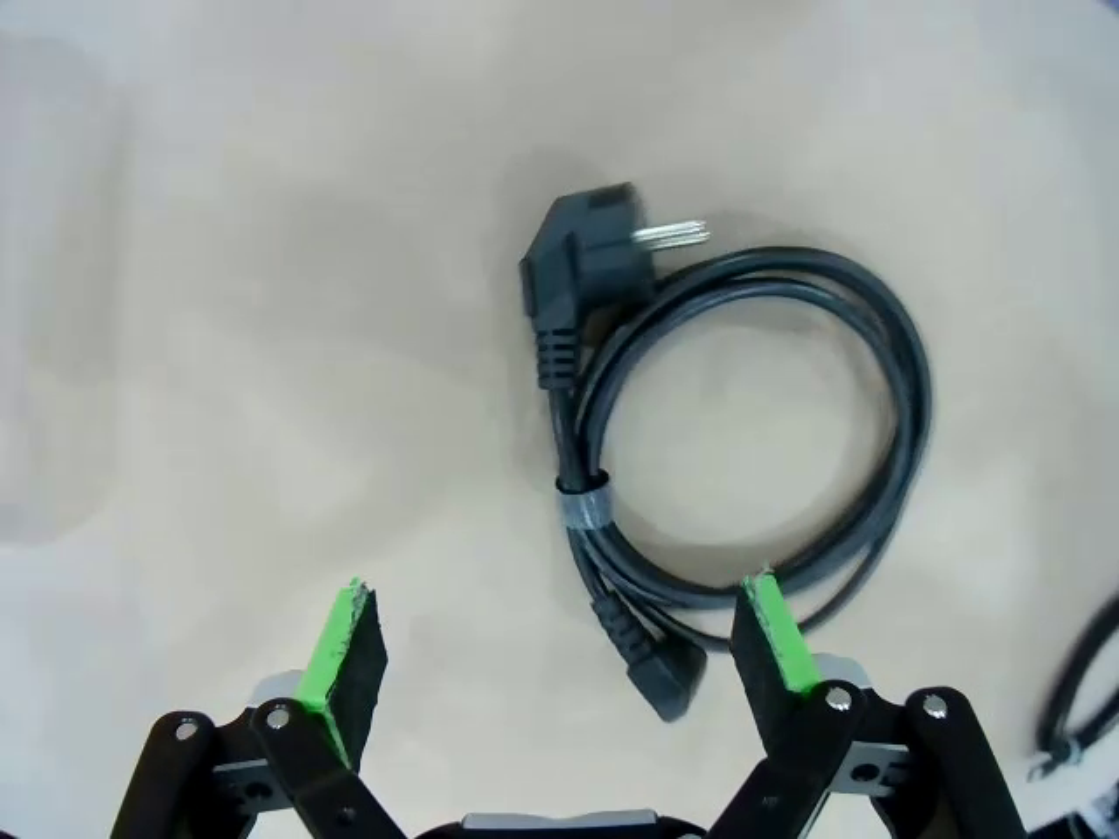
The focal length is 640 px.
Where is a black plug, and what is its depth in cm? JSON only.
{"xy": [588, 261], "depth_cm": 18.1}
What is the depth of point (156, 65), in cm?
16.7
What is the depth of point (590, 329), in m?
0.202
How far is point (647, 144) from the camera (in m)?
0.194
